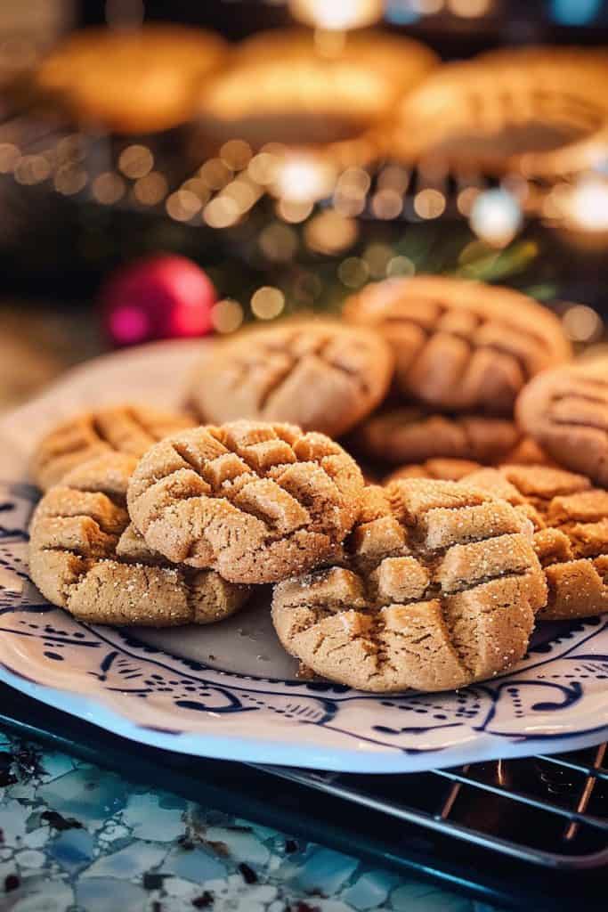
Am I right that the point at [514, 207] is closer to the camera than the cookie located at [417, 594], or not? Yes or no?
no
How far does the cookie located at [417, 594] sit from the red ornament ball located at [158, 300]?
about 22.6 cm
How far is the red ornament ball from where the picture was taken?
about 63.9 cm
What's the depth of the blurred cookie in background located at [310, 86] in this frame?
about 66.9 cm
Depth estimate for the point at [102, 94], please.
about 68.6 cm
